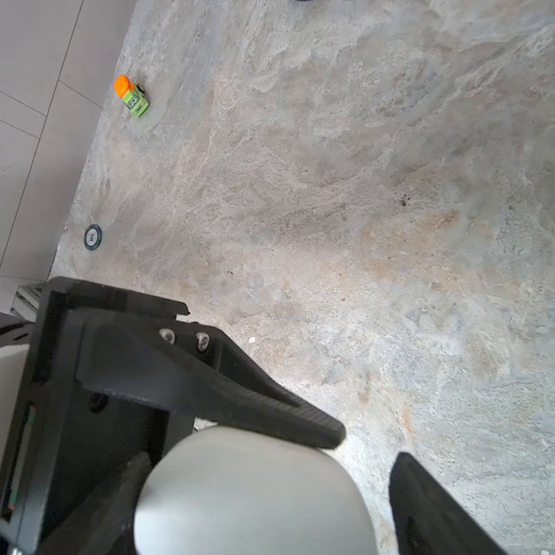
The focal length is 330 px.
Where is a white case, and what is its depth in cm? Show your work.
Location: (248, 490)
Opposite edges: (141, 490), (358, 490)
Size in the image = 358 - 141 = 217 px
Physical size ≈ 5.4 cm
Distance = focal length × physical size / size in the image = 330 × 5.4 / 217 = 8.2 cm
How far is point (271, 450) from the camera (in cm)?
8.5
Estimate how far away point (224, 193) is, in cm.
43.5
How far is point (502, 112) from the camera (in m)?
0.302
